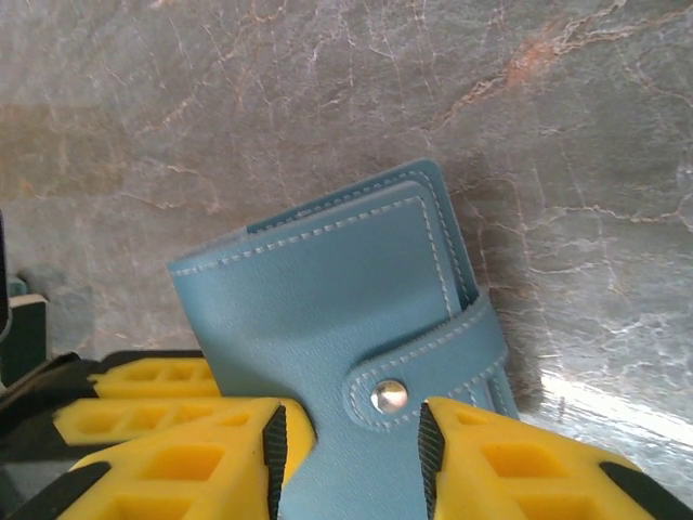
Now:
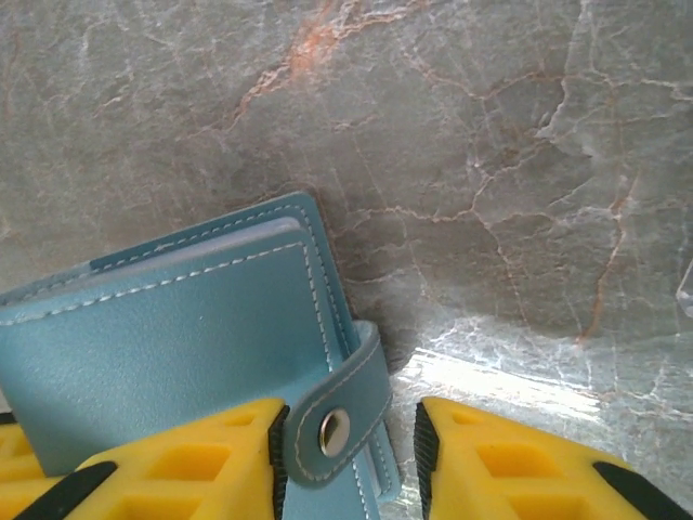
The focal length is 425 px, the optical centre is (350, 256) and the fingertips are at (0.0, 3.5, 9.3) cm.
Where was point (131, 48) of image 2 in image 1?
[356, 59]
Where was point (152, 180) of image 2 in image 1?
[355, 170]
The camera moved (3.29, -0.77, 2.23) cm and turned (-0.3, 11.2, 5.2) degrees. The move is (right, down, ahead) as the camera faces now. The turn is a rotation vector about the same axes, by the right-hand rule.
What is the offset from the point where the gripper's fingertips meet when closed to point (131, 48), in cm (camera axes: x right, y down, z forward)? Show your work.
Match in image 1: (356, 59)
Lens distortion: small
Without the rotation = (356, 59) rotated by (0.3, -11.2, -5.2) degrees = (253, 56)
Parallax in x = 253 - 131 = 122 px
Pixels from centre = 253 - 350 = -97 px
Depth = (focal length × move right - pixels from centre × move ahead) / parallax = (425 × 3.29 - (-97) × 2.23) / 122 = (1398.25 - (-216.31)) / 122 = 1614.56 / 122 = 13.2 cm
Right of the camera ≈ -6.9 cm
Down from the camera ≈ -6.6 cm
From the fingertips = (right, down, depth) - fingertips = (-6.9, -6.6, 13.2) - (0.0, 3.5, 9.3) = (-6.9, -10.1, 3.9) cm
Between the fingers? no
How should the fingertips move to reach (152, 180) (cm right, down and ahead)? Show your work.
Match in image 1: (355, 170)
Lens distortion: small
Without the rotation = (355, 170) rotated by (0.3, -11.2, -5.2) degrees = (263, 170)
Parallax in x = 263 - 152 = 111 px
Pixels from centre = 263 - 350 = -87 px
Depth = (focal length × move right - pixels from centre × move ahead) / parallax = (425 × 3.29 - (-87) × 2.23) / 111 = (1398.25 - (-194.01)) / 111 = 1592.26 / 111 = 14.3 cm
Right of the camera = (x - centre x) × depth / focal length = (152 - 350) × 14.3 / 425 = -6.7 cm
Down from the camera = (y - centre y) × depth / focal length = (180 - 256) × 14.3 / 425 = -2.6 cm
From the fingertips = (right, down, depth) - fingertips = (-6.7, -2.6, 14.3) - (0.0, 3.5, 9.3) = (-6.7, -6.1, 5.0) cm
Between the fingers? no
